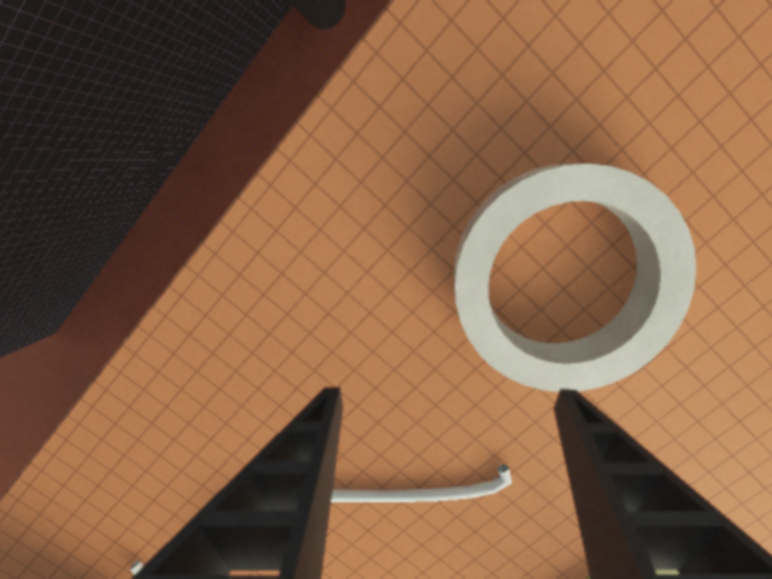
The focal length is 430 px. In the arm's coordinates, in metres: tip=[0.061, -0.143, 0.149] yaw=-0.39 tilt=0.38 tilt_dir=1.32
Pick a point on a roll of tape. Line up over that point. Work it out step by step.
Roll of tape: pixel (637, 316)
Going straight down, the gripper lands at: (446, 292)
Error right in the image ≈ 0.090 m
Error up in the image ≈ -0.004 m
Image right, in the arm's axes = (cos(yaw), sin(yaw)) = (cos(-0.39), sin(-0.39)) = (0.925, -0.380)
Image up, in the arm's axes = (-sin(yaw), cos(yaw)) = (0.380, 0.925)
Move = error right · image right + error up · image up = 0.090 · (0.925, -0.380) + (-0.004) · (0.380, 0.925) = (0.082, -0.038) m
Goal = tip + move = (0.061, -0.143) + (0.082, -0.038) = (0.143, -0.181) m
Distance to move = √(0.082² + (-0.038)²) = 0.090 m
Lined up already (within 0.02 m)? 0.090 ≥ 0.02, so no
